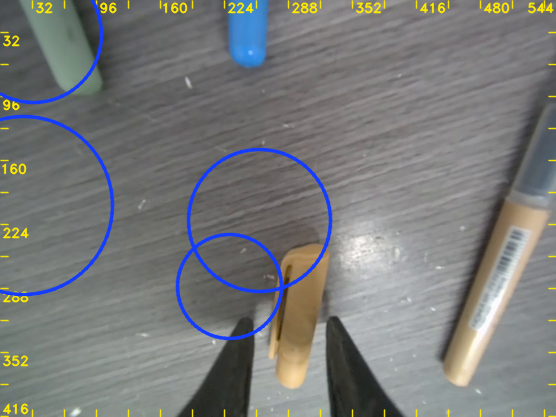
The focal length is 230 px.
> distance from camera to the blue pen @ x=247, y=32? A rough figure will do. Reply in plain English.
Maybe 61 millimetres.
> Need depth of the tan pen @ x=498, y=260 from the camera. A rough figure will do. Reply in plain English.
Roughly 84 millimetres from the viewpoint.
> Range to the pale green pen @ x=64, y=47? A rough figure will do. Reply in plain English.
It's 63 millimetres away.
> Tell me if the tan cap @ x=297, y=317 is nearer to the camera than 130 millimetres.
yes
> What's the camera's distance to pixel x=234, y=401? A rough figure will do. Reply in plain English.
73 millimetres or so.
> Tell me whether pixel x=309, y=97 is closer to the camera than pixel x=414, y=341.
yes
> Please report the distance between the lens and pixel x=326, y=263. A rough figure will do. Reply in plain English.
It's 85 millimetres away.
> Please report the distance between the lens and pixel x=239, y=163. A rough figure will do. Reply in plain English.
Looks like 80 millimetres.
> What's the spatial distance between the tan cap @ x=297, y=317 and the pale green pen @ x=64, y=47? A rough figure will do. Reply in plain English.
Roughly 104 millimetres.
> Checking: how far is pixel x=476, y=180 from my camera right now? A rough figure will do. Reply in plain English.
It's roughly 81 millimetres from the lens.
